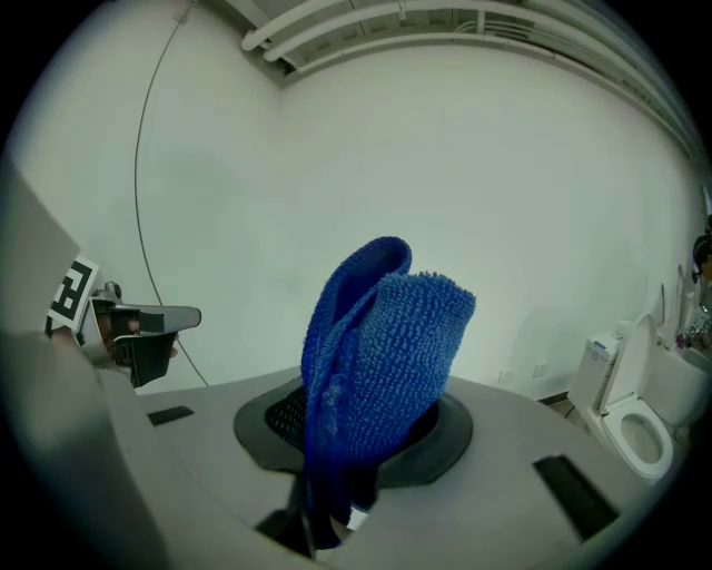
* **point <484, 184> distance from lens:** 61.2 cm.
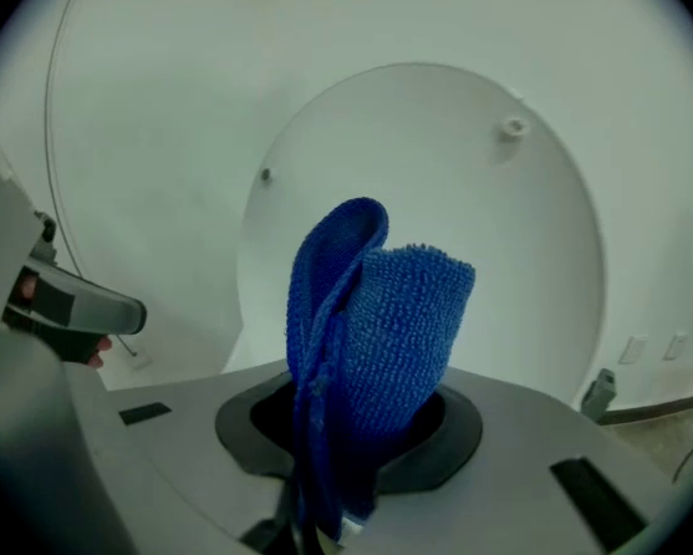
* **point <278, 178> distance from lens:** 21.3 cm.
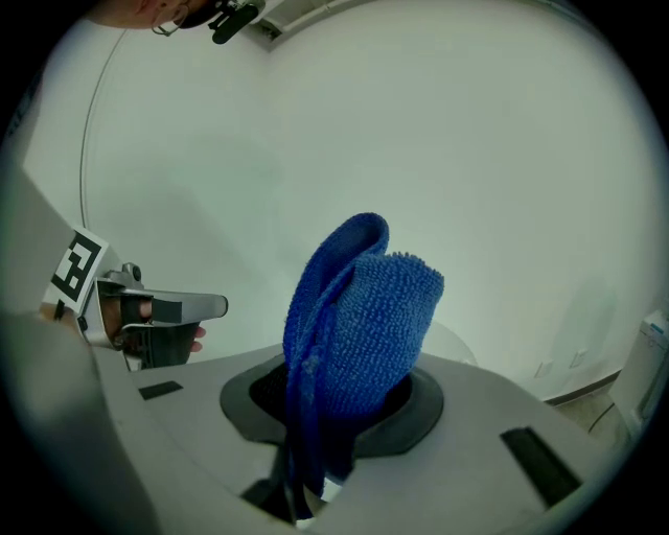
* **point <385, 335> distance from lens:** 4.9 cm.
